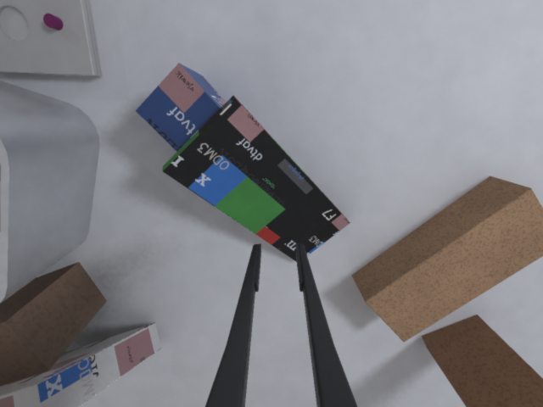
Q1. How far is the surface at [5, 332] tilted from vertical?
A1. 90°.

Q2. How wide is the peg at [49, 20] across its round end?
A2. 1 cm.

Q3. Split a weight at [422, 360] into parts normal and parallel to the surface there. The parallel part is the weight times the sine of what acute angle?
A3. 0°.

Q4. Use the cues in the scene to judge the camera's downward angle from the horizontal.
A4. 71°.

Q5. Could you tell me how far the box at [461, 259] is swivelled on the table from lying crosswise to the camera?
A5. 42°.

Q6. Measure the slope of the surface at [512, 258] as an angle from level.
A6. 0°.

